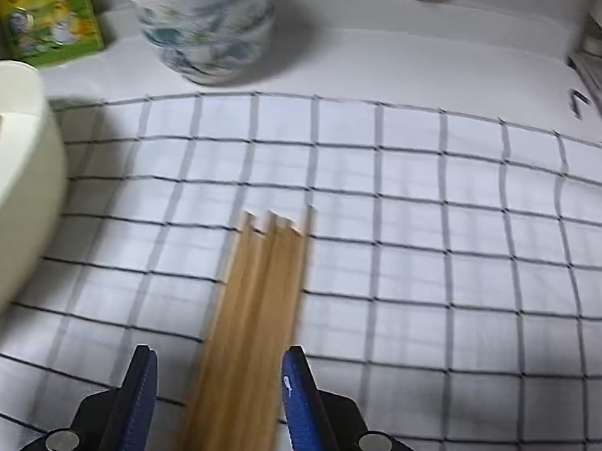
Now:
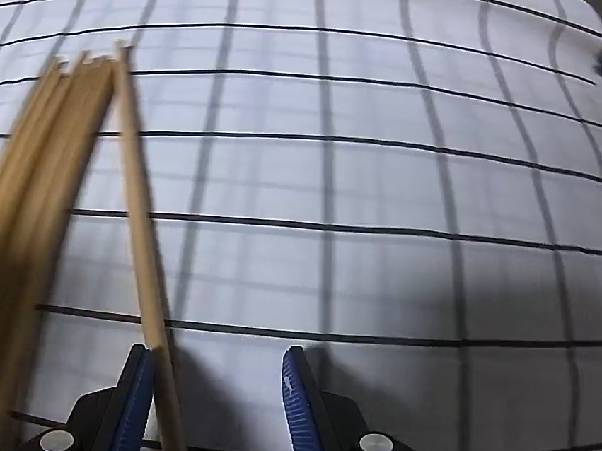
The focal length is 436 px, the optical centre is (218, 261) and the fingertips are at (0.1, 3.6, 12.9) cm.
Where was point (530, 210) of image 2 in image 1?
[572, 351]
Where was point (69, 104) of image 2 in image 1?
[273, 264]
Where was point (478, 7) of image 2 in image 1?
[556, 179]
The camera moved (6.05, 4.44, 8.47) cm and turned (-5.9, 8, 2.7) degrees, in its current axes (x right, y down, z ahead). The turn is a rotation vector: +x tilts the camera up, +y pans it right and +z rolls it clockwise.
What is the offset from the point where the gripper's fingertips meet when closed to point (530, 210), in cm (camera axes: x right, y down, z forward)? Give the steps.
Same point in image 1: (572, 351)
Lens distortion: too large to triangulate
Depth by eye ≈ 14.1 cm
Right of the camera ≈ 12.5 cm
Down from the camera ≈ -2.1 cm
From the fingertips = (right, down, depth) - fingertips = (12.5, -2.1, 14.1) - (0.1, 3.6, 12.9) = (12.4, -5.7, 1.2) cm
Is that point where the fingertips would close? no
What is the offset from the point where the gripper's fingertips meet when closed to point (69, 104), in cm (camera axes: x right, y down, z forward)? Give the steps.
Same point in image 1: (273, 264)
Lens distortion: too large to triangulate
Depth by eye ≈ 18.4 cm
Right of the camera ≈ -6.9 cm
Down from the camera ≈ -7.3 cm
From the fingertips = (right, down, depth) - fingertips = (-6.9, -7.3, 18.4) - (0.1, 3.6, 12.9) = (-7.0, -10.9, 5.5) cm
Is that point where the fingertips would close? no
